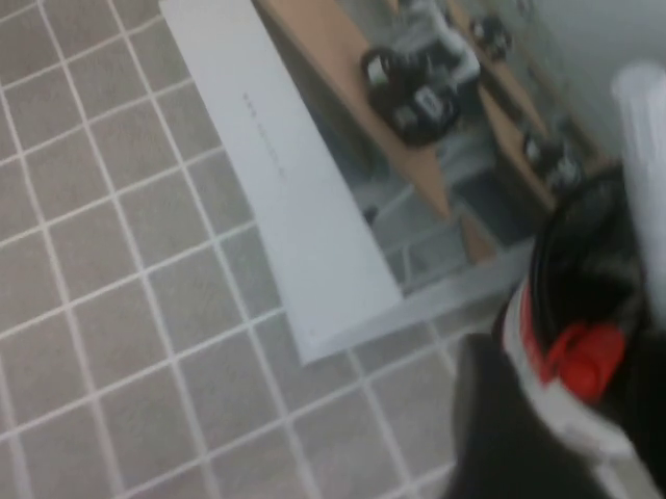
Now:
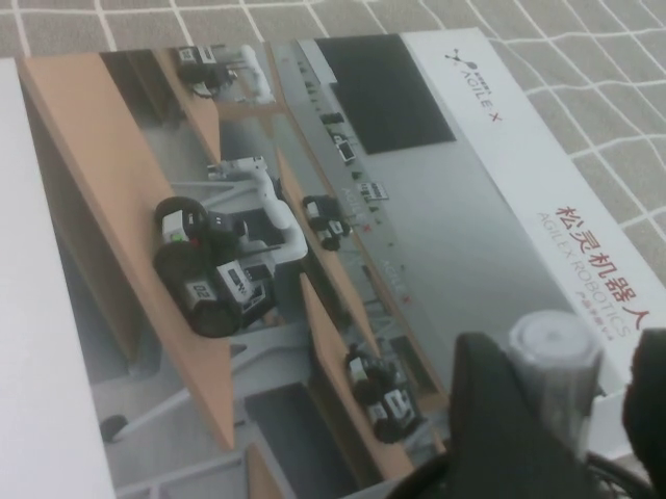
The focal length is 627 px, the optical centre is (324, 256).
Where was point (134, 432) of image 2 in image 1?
[384, 216]
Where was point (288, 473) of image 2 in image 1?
[491, 228]
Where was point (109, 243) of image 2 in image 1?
[335, 94]
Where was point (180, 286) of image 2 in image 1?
[390, 114]
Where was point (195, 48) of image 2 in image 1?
out of view
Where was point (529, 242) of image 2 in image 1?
out of view
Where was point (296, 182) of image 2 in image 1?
[461, 11]
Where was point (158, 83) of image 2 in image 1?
out of view
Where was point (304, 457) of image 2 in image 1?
[501, 216]
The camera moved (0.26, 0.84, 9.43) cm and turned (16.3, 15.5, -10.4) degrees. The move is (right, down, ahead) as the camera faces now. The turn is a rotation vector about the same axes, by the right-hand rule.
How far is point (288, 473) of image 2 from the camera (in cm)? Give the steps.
In image 1: (491, 228)
Lens distortion: small
Corrected for the turn = (491, 228) rotated by (-16.3, -15.5, 10.4) degrees = (306, 423)
Shift in y = 423 - 473 = -50 px
Pixels from centre = 423 - 256 = 167 px
Depth = (focal length * move down - pixels from centre * move ahead) / shift = (627 * 0.84 - 167 * 9.43) / (-50) = (526.68 - 1574.81) / (-50) = -1048.13 / (-50) = 21.0 cm
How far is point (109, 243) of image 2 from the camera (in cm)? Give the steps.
In image 1: (335, 94)
Lens distortion: small
Corrected for the turn = (335, 94) rotated by (-16.3, -15.5, 10.4) degrees = (177, 263)
Shift in x = 177 - 109 = 68 px
Pixels from centre = 177 - 324 = -147 px
Depth = (focal length * move right - pixels from centre * move ahead) / shift = (627 * 0.26 - (-147) * 9.43) / 68 = (163.02 - (-1386.21)) / 68 = 1549.23 / 68 = 22.8 cm
